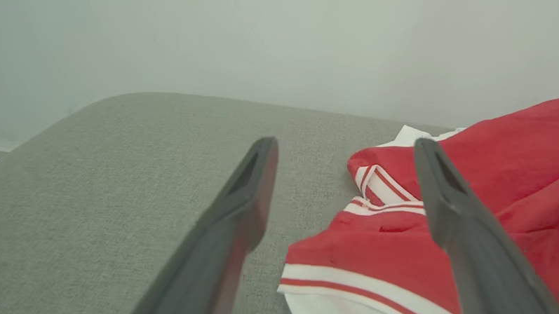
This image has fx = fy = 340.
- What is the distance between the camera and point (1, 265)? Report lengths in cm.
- Depth: 25.7 cm.
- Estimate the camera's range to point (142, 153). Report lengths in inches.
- It's about 14.5 in away.
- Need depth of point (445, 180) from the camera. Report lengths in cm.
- About 8.3 cm.
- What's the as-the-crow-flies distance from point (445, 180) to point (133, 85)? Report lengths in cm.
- About 71.8 cm apart.
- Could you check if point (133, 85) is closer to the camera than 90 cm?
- Yes
